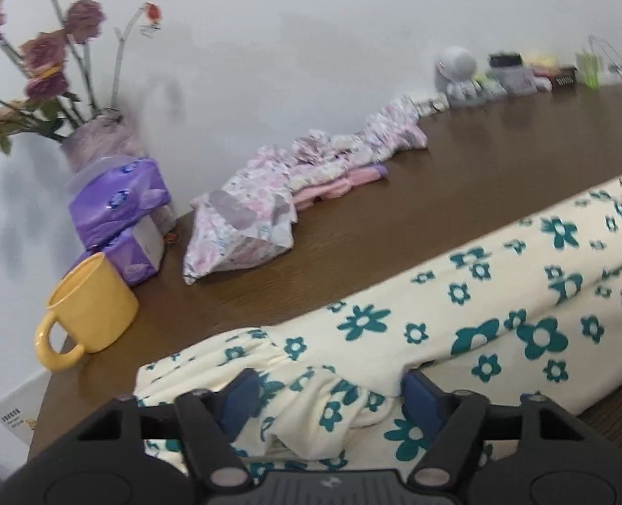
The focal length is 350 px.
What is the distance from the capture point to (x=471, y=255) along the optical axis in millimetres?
207

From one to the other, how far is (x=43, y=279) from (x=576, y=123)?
3.486 feet

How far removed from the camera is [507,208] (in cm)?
27.6

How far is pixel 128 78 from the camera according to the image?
1.676 ft

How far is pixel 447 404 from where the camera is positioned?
93mm

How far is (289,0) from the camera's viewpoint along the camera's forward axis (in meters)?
0.52

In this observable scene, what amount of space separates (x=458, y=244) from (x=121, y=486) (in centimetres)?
26.6

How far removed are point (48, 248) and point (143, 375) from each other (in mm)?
561

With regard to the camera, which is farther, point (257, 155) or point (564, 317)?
point (257, 155)

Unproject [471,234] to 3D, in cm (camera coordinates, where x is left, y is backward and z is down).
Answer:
(-13.1, -26.2, -1.8)

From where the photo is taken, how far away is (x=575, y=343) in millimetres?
132

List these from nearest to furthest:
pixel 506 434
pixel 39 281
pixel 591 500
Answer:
pixel 591 500 → pixel 506 434 → pixel 39 281

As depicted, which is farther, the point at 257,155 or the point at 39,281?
the point at 39,281

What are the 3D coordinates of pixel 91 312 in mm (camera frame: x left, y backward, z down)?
(236, -312, 56)

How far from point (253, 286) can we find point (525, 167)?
0.32m

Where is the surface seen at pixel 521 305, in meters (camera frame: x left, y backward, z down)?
(-0.115, -0.161, 0.026)

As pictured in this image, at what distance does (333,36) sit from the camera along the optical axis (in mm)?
574

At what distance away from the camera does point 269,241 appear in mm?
319

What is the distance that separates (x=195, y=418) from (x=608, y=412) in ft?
0.58

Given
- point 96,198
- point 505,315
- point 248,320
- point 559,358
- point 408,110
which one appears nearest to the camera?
point 559,358

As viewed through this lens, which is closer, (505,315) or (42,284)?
(505,315)

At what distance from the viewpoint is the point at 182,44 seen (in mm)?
513

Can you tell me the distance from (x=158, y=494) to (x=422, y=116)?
0.71 meters
